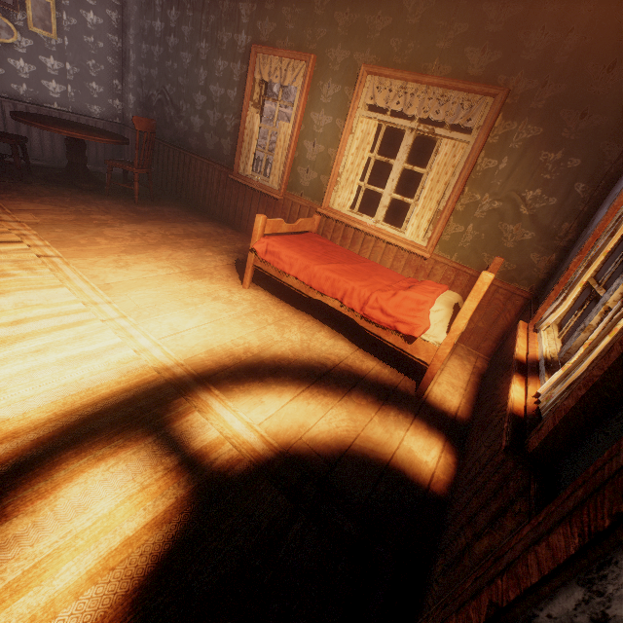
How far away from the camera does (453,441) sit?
2246 mm

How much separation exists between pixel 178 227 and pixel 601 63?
4786 millimetres

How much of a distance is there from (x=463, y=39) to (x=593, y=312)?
9.91ft

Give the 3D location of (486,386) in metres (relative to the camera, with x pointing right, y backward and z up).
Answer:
(1.54, -2.75, -0.67)

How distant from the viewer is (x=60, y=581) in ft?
3.50

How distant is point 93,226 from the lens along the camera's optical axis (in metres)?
3.74

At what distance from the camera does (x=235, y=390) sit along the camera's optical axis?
82.1 inches

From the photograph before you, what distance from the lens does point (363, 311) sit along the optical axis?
262cm

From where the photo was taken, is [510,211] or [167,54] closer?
[510,211]

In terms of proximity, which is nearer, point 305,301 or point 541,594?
point 541,594

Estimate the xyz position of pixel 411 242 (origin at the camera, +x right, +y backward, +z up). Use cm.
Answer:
(117, -364, 80)

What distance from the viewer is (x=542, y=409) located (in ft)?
3.79

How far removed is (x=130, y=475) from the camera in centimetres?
142

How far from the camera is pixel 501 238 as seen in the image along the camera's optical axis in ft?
10.5

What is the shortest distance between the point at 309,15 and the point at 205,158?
252cm

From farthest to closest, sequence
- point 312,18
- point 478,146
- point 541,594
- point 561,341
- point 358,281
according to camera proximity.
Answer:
point 312,18 > point 478,146 > point 358,281 > point 561,341 > point 541,594

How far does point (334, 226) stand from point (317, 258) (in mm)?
1289

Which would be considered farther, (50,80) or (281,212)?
(50,80)

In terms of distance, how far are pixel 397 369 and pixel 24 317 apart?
9.33 ft

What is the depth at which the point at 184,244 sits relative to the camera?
4016mm

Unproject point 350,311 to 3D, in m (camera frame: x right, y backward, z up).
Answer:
(0.35, -2.75, 0.00)

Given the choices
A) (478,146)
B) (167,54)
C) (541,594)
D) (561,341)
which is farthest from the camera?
(167,54)

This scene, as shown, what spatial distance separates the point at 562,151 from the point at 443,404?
249 cm
